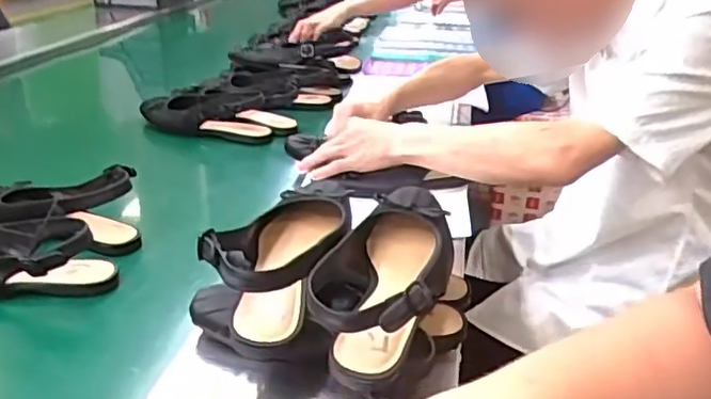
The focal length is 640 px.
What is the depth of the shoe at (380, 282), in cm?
57.7
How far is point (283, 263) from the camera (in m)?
0.541
